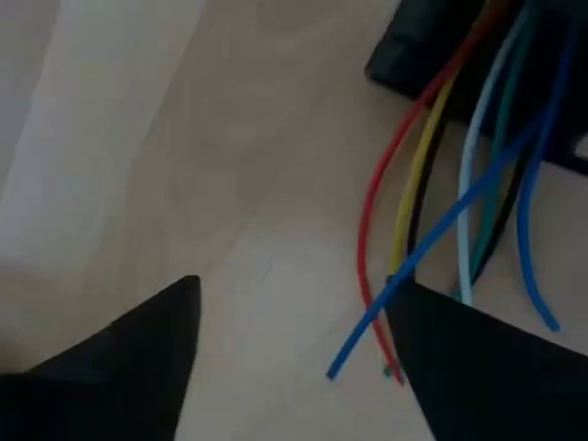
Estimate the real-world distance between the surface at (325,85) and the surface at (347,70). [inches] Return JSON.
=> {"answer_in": 0.3}
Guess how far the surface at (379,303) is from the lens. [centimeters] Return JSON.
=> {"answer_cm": 12.0}
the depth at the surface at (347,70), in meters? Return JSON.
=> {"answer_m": 0.111}
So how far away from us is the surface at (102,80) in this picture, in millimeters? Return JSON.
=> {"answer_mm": 121}
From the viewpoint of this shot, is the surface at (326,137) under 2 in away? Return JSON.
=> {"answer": false}
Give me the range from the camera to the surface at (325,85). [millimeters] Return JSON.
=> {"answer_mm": 112}
